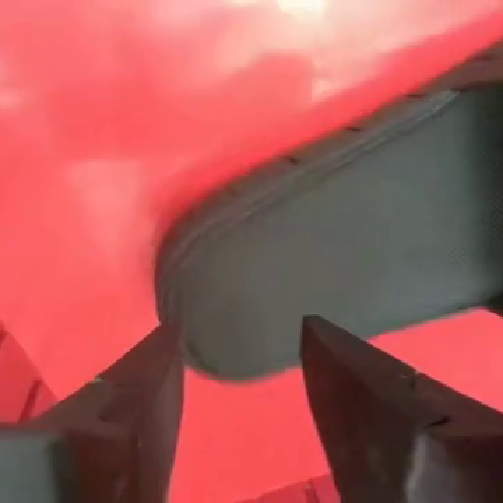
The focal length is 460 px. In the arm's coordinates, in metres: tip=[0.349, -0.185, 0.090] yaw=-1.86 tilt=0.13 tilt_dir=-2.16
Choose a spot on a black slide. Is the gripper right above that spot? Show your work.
Black slide: pixel (461, 204)
Spot straight below the gripper: (210, 239)
Error right in the picture ≈ 0.092 m
Error up in the picture ≈ 0.012 m
Picture right, in the arm's axes = (cos(yaw), sin(yaw)) = (cos(-1.86), sin(-1.86)) = (-0.285, -0.958)
Picture up, in the arm's axes = (-sin(yaw), cos(yaw)) = (0.958, -0.285)
Move = error right × picture right + error up × picture up = 0.092 × (-0.285, -0.958) + 0.012 × (0.958, -0.285) = (-0.015, -0.092) m
Goal = tip + move = (0.349, -0.185) + (-0.015, -0.092) = (0.334, -0.277) m
Length of the move = √((-0.015)² + (-0.092)²) = 0.093 m
Lined up (within 0.02 m)? 0.093 ≥ 0.02, so no
